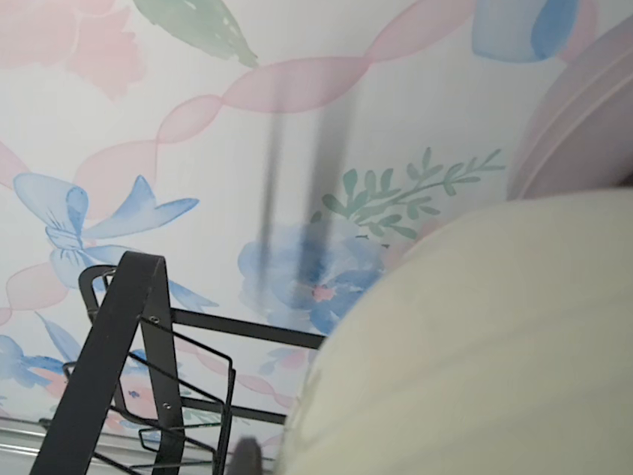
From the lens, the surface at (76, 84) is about 314 mm away.
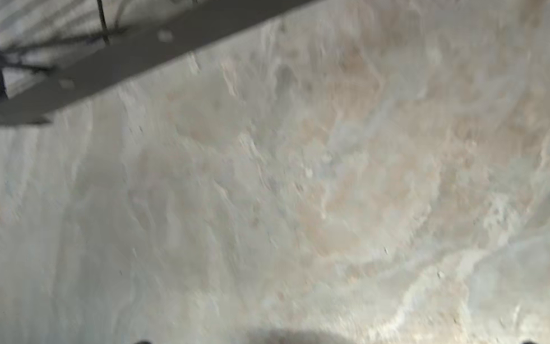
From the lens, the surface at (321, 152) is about 246 mm away.
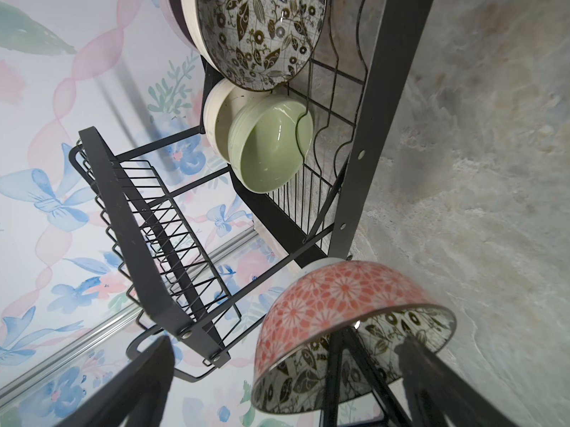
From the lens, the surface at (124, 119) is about 415 mm away.
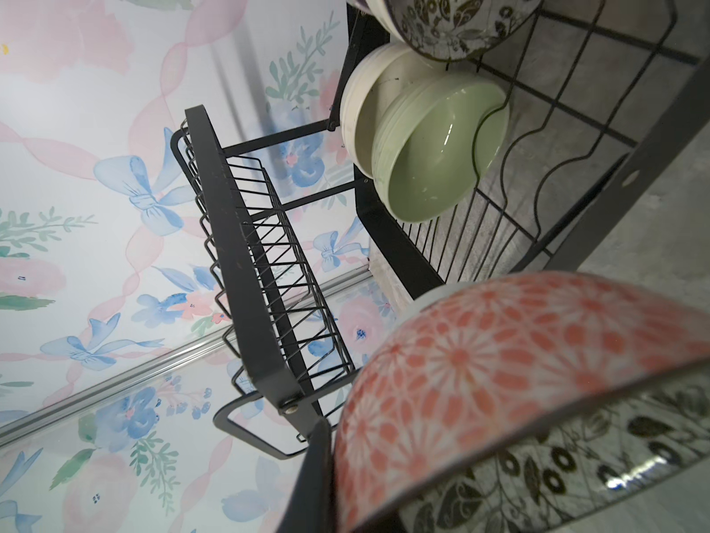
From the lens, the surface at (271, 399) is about 156 mm away.
